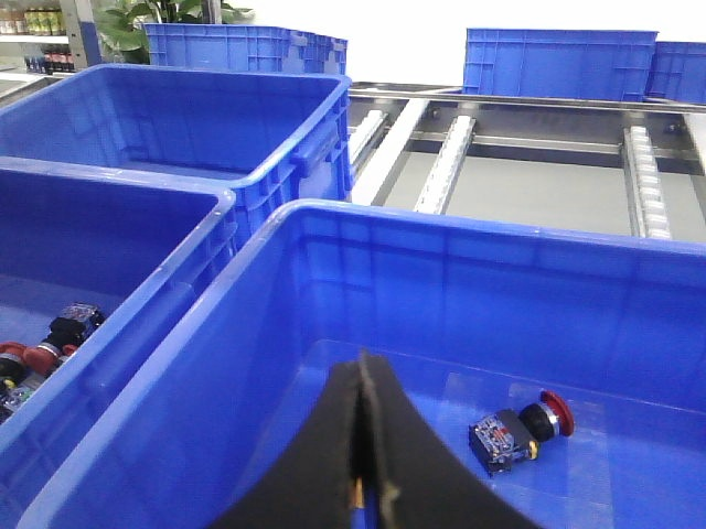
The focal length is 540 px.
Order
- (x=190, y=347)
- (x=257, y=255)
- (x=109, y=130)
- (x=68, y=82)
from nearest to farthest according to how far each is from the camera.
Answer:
1. (x=190, y=347)
2. (x=257, y=255)
3. (x=68, y=82)
4. (x=109, y=130)

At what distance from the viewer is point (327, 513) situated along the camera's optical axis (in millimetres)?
64

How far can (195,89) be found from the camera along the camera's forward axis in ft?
2.69

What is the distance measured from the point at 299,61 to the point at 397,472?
5.580 ft

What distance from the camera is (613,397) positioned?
0.48m

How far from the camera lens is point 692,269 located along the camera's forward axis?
39.0 cm

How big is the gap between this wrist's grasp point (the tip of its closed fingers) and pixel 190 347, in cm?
24.9

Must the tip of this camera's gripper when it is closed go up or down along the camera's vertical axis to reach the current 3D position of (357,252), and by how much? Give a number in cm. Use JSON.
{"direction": "up", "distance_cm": 3.1}

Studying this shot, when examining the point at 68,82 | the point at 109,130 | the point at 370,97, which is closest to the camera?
the point at 68,82

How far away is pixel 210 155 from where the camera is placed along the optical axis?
34.66 inches

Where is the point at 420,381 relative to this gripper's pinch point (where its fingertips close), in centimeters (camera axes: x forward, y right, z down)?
(38.8, 6.3, 8.9)

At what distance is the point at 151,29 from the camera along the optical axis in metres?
1.63

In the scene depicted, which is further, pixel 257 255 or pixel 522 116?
pixel 522 116

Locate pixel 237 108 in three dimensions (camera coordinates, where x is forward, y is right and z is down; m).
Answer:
(0.815, -0.167, -0.215)

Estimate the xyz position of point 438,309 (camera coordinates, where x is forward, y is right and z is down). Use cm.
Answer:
(48.4, 7.9, 5.1)

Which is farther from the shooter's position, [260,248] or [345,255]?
[345,255]

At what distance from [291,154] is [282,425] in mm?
278

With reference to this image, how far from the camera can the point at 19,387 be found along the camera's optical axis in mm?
513

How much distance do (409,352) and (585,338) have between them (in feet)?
0.52

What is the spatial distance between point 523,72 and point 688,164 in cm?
53.7

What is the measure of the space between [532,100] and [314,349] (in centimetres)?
74.1

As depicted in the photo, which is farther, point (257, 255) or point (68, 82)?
point (68, 82)

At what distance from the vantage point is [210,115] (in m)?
0.84

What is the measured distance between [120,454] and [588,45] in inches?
53.72

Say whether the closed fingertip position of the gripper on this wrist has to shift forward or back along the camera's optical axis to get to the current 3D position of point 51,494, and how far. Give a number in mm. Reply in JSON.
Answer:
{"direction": "forward", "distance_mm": 139}

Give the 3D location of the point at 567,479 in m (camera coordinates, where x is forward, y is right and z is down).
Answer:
(0.426, 0.169, 0.177)

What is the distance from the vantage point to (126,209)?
0.54m
